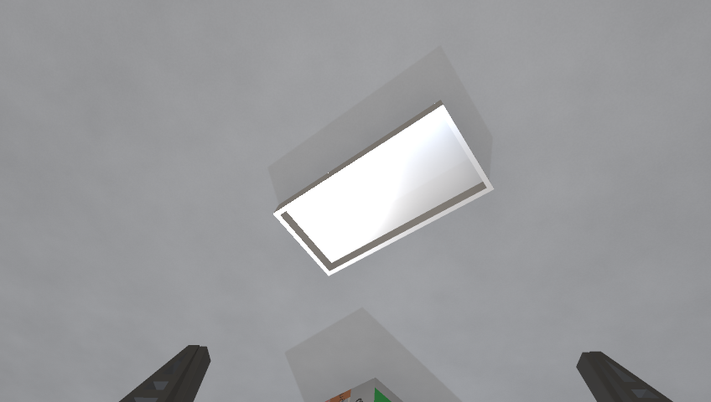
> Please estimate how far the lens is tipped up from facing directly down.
Roughly 28°.
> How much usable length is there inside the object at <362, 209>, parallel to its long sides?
Roughly 9.9 cm.
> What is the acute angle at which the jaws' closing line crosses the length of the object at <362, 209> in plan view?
Roughly 36°.
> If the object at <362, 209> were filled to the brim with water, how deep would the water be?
Roughly 0.8 cm.
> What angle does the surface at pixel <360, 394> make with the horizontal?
Roughly 90°.
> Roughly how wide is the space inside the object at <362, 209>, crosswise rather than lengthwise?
Roughly 4.5 cm.
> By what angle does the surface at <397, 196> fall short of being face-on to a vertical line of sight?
Roughly 0°.
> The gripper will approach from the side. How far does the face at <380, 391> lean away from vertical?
Roughly 0°.
